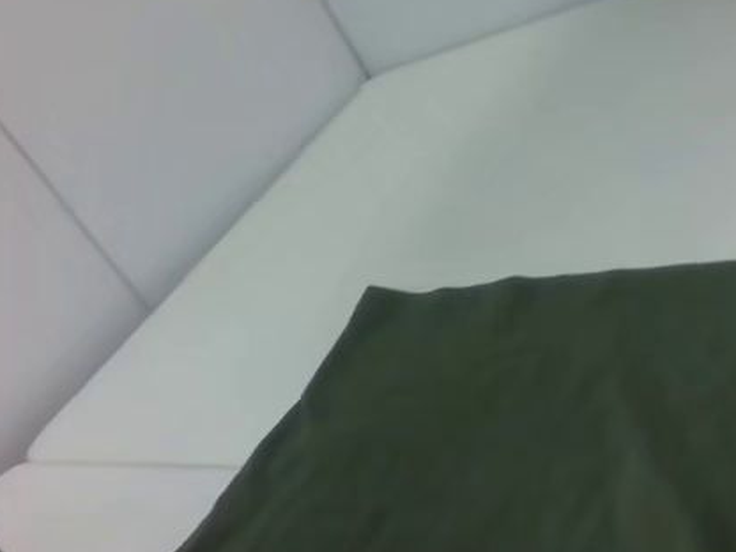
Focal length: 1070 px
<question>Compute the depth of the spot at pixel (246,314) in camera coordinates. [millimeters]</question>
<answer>854 millimeters</answer>
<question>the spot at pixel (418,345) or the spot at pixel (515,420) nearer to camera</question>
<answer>The spot at pixel (515,420)</answer>
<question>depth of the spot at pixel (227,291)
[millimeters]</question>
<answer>919 millimeters</answer>
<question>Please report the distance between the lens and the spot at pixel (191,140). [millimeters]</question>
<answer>1082 millimeters</answer>
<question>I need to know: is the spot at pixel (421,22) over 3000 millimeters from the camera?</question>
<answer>No</answer>
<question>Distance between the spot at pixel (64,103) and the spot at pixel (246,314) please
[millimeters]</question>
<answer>301 millimeters</answer>
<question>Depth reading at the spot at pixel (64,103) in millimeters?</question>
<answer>1005 millimeters</answer>
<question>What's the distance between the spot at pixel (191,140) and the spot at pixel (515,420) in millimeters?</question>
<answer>633 millimeters</answer>
